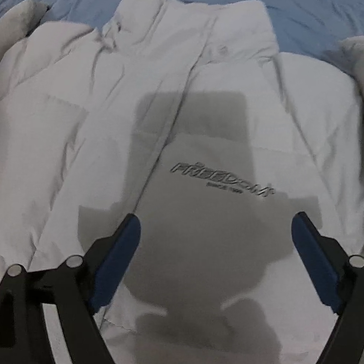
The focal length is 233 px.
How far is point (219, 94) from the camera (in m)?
0.212
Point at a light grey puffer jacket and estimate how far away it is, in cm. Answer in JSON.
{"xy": [146, 115], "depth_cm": 19.1}
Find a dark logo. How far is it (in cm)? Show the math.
Position in the image: (222, 177)
Edge pixels: (175, 164), (270, 194)
Size in the image = sqrt((270 - 175)^2 + (194 - 164)^2) = 100 px
Real size ≈ 7.3 cm
Depth = focal length * real size / size in the image = 233 * 7.3 / 100 = 17.0 cm
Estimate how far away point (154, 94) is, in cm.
20.3
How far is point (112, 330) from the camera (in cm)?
9.5
